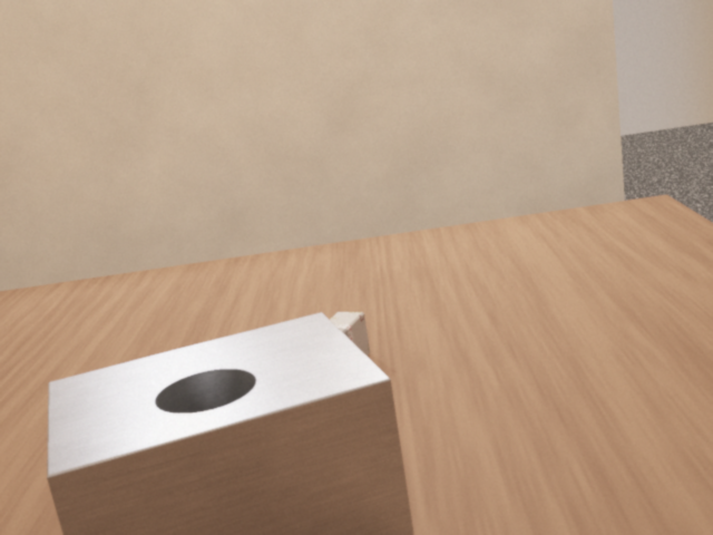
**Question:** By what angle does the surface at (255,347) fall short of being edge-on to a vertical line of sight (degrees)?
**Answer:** About 90 degrees

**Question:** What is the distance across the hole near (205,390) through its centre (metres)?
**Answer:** About 0.031 metres

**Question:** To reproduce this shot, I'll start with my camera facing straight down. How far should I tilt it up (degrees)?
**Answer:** About 73 degrees

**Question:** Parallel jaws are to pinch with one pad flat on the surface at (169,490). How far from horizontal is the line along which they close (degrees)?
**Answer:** About 0 degrees

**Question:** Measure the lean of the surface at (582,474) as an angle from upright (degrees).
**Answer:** About 90 degrees

